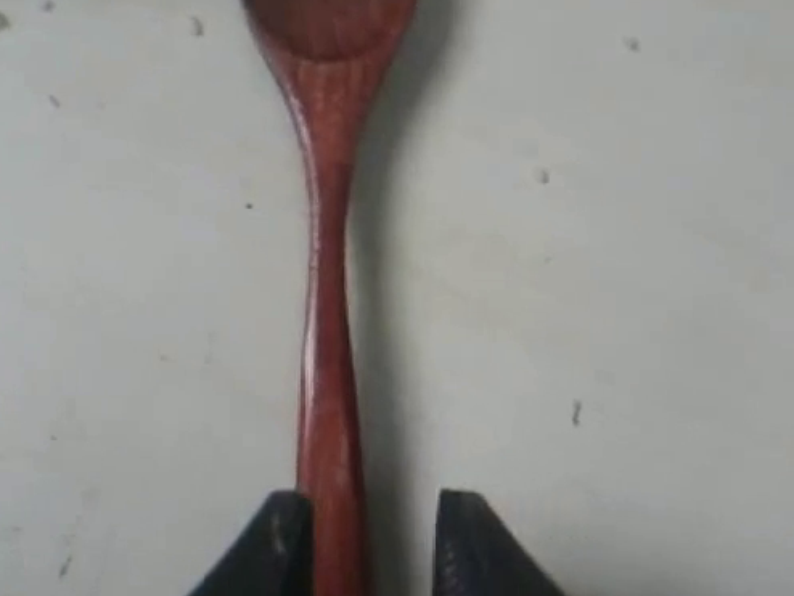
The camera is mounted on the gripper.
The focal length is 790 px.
What three-part shift, in the hand's frame, reaches the spoon?
10 millimeters to the left, 72 millimeters up and 75 millimeters forward
